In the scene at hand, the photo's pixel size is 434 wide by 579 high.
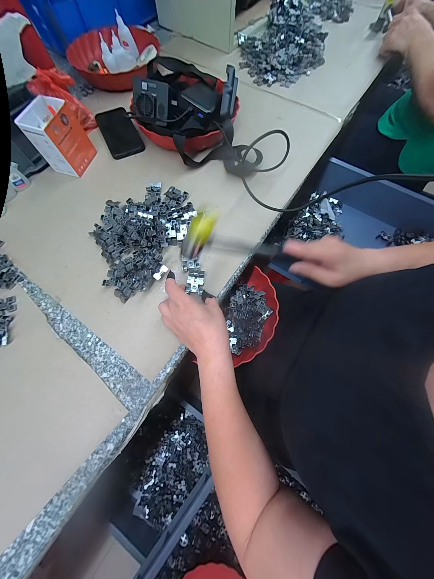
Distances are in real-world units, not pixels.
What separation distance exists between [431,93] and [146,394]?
92.3 centimetres

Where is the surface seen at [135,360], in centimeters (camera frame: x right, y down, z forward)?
(-12.8, 11.3, 31.2)

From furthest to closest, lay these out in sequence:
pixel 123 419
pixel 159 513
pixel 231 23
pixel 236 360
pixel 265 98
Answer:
pixel 159 513 > pixel 231 23 > pixel 265 98 > pixel 236 360 > pixel 123 419

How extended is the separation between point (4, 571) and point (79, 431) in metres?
0.15

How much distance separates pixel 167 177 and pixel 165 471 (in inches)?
37.56

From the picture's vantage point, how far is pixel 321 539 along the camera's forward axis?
16.0cm

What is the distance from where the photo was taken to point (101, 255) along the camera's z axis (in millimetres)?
366

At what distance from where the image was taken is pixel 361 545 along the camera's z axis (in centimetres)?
12.4

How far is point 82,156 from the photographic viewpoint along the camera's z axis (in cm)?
44.1

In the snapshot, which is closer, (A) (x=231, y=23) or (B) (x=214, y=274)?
(B) (x=214, y=274)

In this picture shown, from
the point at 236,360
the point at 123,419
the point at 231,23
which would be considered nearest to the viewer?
the point at 123,419

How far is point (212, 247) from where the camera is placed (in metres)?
0.38

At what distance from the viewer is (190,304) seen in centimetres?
26.6

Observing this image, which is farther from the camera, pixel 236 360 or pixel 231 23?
pixel 231 23

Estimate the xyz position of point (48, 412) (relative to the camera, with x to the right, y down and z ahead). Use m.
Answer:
(-0.247, 0.180, 0.290)

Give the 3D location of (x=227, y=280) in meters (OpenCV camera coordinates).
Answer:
(0.018, -0.016, 0.360)

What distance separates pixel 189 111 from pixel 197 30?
23.02 inches

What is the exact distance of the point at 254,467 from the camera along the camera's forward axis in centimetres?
23.0

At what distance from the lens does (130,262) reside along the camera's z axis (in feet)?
1.10

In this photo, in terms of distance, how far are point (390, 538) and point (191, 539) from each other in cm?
78.5

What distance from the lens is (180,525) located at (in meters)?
0.60

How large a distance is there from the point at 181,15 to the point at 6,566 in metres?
1.31

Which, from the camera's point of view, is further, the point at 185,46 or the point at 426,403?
the point at 185,46
